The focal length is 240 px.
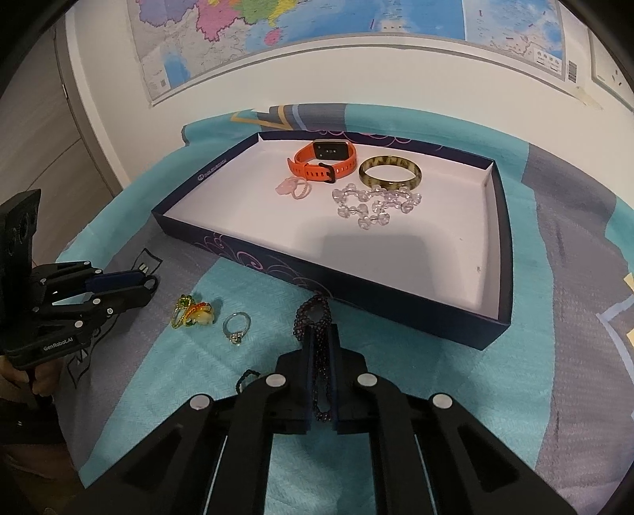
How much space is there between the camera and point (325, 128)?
0.321 metres

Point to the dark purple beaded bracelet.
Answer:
(315, 317)

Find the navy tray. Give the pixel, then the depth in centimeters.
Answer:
(497, 254), 12.8 centimeters

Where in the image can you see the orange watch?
[323,163]

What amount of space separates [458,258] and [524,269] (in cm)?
5.9

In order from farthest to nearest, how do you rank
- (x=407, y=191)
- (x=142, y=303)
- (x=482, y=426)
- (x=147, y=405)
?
(x=407, y=191) > (x=142, y=303) > (x=147, y=405) > (x=482, y=426)

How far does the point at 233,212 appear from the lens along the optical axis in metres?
0.218

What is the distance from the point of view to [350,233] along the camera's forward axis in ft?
0.578

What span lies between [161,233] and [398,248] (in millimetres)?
239

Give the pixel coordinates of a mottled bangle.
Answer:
(390,172)

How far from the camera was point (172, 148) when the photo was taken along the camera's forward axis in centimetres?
58.5

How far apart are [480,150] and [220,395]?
355mm

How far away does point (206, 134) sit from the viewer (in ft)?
1.421

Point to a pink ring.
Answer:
(299,189)

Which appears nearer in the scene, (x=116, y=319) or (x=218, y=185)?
(x=116, y=319)

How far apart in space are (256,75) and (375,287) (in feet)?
1.389

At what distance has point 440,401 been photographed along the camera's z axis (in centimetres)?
6.3

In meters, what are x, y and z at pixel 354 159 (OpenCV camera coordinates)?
(0.036, -0.114, 0.221)

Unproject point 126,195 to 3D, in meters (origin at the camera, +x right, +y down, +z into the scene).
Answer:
(-0.369, -0.151, 0.339)

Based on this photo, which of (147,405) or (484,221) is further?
(484,221)

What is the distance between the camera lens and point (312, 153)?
0.252m

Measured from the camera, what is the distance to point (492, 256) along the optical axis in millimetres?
136
